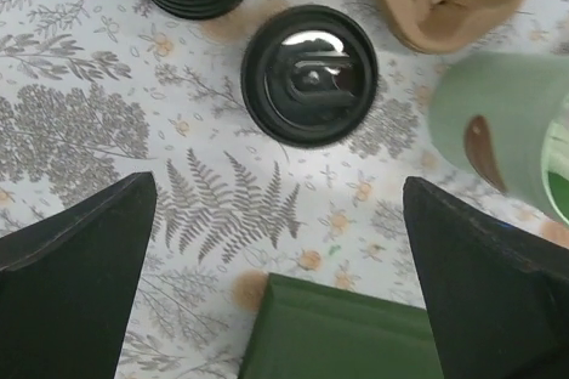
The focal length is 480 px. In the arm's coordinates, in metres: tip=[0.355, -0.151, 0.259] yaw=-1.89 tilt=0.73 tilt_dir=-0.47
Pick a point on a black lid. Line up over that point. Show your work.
Black lid: pixel (308, 63)
Spot straight below the gripper: (242, 105)
Offset right in the image ≈ 0.035 m
Offset up in the image ≈ 0.035 m
Image right, in the arm's axes = (cos(yaw), sin(yaw)) = (cos(-1.89), sin(-1.89)) = (-0.314, -0.949)
Image up, in the arm's axes = (-sin(yaw), cos(yaw)) = (0.949, -0.314)
Move = offset right × image right + offset up × image up = 0.035 × (-0.314, -0.949) + 0.035 × (0.949, -0.314) = (0.022, -0.044) m
Target = tip + move = (0.355, -0.151) + (0.022, -0.044) = (0.377, -0.195) m
Distance to move = √(0.022² + (-0.044)²) = 0.049 m
Lined up before the move (within 0.02 m)? 0.049 ≥ 0.02, so no
